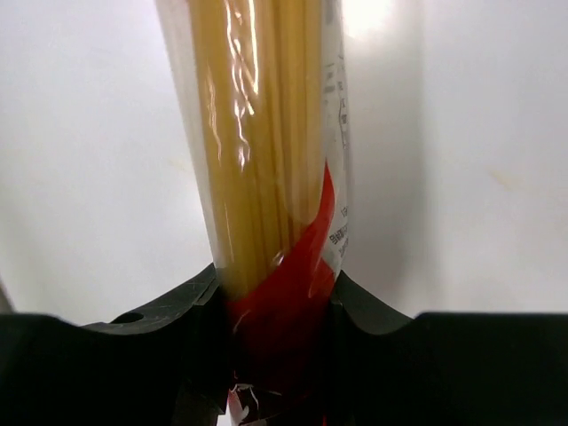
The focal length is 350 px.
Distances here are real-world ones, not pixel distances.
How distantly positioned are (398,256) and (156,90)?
0.131m

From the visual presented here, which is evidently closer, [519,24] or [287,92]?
[287,92]

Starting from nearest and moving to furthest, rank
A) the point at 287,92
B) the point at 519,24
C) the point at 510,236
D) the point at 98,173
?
the point at 287,92 < the point at 519,24 < the point at 510,236 < the point at 98,173

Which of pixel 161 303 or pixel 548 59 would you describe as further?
pixel 548 59

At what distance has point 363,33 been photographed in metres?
0.131

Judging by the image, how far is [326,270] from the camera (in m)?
0.093

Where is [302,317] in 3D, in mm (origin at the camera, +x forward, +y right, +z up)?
(89, 3, -27)

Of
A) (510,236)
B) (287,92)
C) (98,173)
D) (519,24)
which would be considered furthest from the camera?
(98,173)

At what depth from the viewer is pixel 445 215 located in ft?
0.493

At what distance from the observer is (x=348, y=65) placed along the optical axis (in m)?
0.136

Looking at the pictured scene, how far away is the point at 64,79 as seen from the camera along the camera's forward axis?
6.21 inches

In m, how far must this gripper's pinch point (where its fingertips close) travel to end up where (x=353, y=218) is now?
0.038

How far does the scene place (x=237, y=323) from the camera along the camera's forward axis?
0.092 meters

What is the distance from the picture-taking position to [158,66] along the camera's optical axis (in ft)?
0.487

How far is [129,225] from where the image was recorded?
0.180 metres

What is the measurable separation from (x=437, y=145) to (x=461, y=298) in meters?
0.074

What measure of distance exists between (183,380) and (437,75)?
0.131m

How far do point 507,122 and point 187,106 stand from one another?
12.9cm

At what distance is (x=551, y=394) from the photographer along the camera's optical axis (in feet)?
0.096

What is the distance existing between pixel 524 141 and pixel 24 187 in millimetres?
239

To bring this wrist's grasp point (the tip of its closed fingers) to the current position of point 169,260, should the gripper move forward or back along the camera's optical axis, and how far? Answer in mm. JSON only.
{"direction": "forward", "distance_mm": 34}

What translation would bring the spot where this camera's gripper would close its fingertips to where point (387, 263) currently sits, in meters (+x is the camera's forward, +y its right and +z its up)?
(0.014, 0.050, -0.006)

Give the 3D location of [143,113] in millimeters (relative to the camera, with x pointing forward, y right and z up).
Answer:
(157, -67, 44)

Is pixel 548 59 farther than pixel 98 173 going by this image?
No

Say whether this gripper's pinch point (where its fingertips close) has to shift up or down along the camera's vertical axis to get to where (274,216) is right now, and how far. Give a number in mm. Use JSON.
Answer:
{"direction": "up", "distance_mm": 18}

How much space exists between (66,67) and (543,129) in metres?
0.203

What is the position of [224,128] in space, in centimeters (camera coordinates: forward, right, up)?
(7.6, -1.5, 1.8)
